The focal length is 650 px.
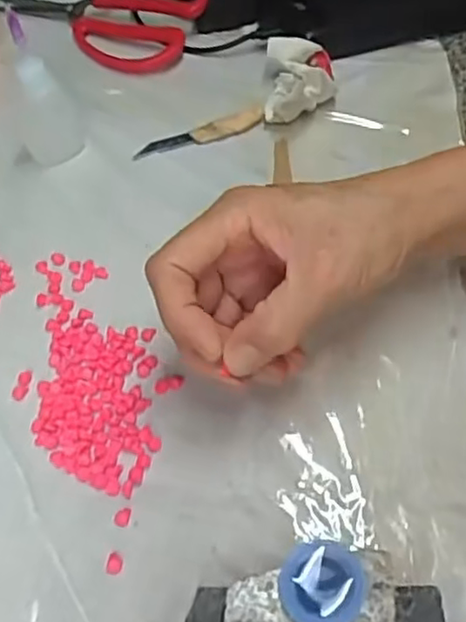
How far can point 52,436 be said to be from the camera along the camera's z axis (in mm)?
300

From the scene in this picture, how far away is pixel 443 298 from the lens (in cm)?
34.1

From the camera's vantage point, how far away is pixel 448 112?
427 millimetres

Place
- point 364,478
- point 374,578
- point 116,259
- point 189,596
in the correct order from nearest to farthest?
point 374,578 < point 189,596 < point 364,478 < point 116,259

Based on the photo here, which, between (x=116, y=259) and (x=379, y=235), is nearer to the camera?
(x=379, y=235)

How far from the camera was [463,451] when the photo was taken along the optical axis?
29.9 centimetres

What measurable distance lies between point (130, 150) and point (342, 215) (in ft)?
0.62

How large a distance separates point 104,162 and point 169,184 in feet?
0.14

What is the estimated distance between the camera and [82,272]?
1.147 feet

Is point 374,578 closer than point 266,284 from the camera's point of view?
Yes

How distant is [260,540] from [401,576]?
6.0cm

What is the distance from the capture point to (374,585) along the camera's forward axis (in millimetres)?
233

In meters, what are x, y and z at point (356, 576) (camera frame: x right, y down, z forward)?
(0.045, 0.096, 0.234)

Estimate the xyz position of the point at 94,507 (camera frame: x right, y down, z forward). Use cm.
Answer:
(-5.9, 8.5, 28.3)

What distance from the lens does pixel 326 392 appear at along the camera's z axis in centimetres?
31.1

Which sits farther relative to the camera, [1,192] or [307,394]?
[1,192]

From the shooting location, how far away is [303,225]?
0.26 metres

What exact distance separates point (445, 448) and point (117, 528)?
0.500 feet

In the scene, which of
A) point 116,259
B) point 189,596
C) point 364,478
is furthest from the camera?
point 116,259

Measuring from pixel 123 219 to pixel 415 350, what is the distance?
177 millimetres

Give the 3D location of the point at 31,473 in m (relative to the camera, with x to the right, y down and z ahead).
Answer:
(-0.089, 0.072, 0.291)

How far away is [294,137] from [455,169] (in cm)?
14.5

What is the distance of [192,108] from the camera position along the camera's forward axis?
1.369ft
